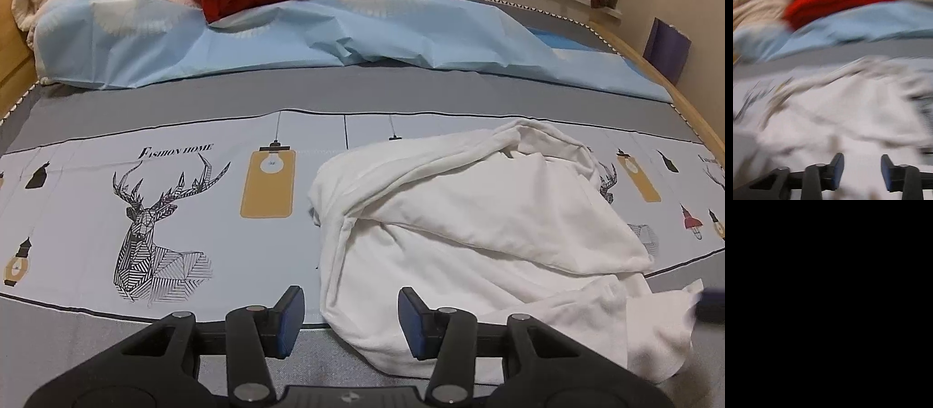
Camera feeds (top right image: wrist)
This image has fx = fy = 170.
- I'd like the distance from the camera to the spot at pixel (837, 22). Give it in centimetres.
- approximately 70.7 centimetres
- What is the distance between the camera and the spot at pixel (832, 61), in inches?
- approximately 24.0 inches
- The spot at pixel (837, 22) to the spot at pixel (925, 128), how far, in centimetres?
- approximately 60.1 centimetres
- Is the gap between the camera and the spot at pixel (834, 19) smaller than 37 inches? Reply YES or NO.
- YES
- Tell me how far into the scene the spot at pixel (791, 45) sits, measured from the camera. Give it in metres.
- approximately 0.864 metres
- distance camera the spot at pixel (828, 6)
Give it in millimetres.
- approximately 706 millimetres
